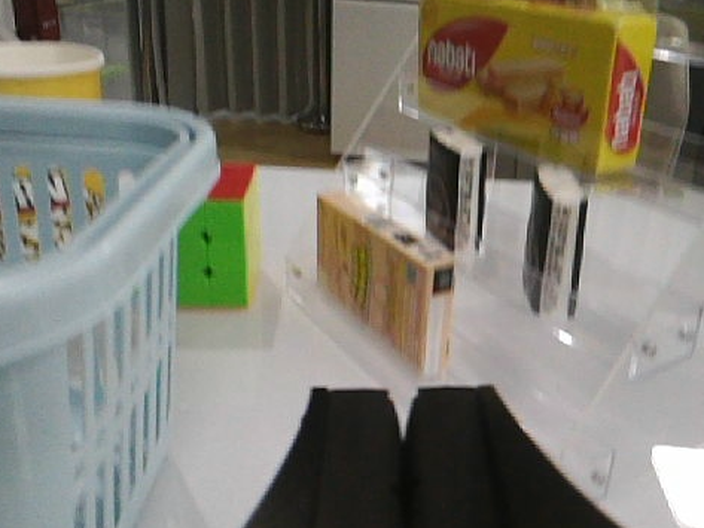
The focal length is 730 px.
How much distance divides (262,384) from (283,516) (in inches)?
16.66

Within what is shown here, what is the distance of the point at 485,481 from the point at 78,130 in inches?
14.06

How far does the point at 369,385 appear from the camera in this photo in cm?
50.1

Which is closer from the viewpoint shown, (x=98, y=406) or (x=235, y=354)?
(x=98, y=406)

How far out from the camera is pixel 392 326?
51.9 centimetres

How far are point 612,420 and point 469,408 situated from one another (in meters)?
0.401

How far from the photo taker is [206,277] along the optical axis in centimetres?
57.8

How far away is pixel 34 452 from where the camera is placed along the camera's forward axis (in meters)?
0.255

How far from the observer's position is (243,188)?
57.8 centimetres

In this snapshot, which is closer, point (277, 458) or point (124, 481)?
point (124, 481)

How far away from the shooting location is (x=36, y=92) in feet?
1.735

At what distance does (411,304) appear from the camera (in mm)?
492

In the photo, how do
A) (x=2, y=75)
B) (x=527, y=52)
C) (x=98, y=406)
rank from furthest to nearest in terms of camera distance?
(x=2, y=75), (x=527, y=52), (x=98, y=406)

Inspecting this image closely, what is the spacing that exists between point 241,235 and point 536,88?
24.2cm

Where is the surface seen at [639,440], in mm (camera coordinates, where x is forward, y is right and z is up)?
(452, 178, -110)

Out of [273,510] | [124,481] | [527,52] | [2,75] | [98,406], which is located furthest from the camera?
[2,75]

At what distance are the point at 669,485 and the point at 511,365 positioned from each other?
14.0cm

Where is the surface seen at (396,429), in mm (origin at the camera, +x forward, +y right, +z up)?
(104, 6, -23)

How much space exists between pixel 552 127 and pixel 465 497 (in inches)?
16.39

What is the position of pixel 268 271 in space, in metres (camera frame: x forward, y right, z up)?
(0.658, -0.074, -0.007)

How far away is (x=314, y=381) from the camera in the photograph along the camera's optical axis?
0.506m

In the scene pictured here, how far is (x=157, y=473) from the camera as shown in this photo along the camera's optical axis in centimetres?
40.3
